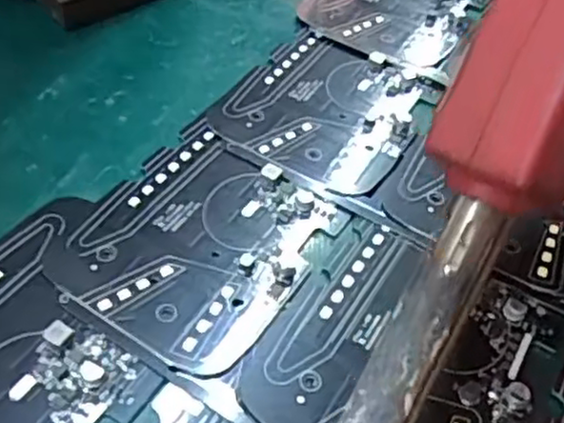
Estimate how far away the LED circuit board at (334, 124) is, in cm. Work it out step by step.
Edges: (235, 85), (400, 161)
Real size ≈ 7.7 cm
Size in pixels = sqrt((400 - 235)^2 + (161 - 85)^2) = 182 px
Focal length ≈ 690 px
Depth = focal length * real size / size in pixels = 690 * 7.7 / 182 = 29.2 cm
